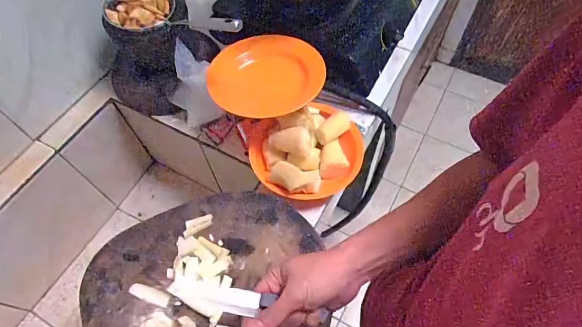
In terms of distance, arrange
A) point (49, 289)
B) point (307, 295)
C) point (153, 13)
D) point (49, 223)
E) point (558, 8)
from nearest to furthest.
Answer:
point (307, 295)
point (153, 13)
point (49, 223)
point (49, 289)
point (558, 8)

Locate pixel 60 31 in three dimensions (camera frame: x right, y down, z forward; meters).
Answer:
(-0.468, -0.268, 0.748)

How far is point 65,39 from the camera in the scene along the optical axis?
76.4 cm

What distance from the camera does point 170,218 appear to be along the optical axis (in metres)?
0.61

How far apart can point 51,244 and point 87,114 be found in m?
0.30

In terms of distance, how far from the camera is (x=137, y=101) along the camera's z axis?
79.9cm

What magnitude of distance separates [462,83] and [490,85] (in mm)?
132

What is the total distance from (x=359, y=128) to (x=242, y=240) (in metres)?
0.32

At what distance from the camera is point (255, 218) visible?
2.002 feet

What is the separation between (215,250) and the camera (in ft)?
1.88

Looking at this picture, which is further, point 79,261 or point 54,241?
point 79,261

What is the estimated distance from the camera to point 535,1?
1.50 m

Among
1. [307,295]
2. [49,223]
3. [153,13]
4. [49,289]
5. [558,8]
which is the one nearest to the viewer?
[307,295]

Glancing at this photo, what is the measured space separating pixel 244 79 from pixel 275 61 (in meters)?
0.07

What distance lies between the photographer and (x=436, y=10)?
94.3 cm

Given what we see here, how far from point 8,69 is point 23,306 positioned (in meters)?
0.53

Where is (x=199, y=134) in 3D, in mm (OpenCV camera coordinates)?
(-185, -59, 746)

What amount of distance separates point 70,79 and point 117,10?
22.2 centimetres

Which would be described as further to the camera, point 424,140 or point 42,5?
point 424,140

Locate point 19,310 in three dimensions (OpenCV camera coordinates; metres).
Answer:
(-0.614, 0.332, 0.831)

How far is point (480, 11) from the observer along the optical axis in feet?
5.06

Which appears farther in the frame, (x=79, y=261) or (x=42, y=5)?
(x=79, y=261)

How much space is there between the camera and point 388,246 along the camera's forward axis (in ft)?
1.38
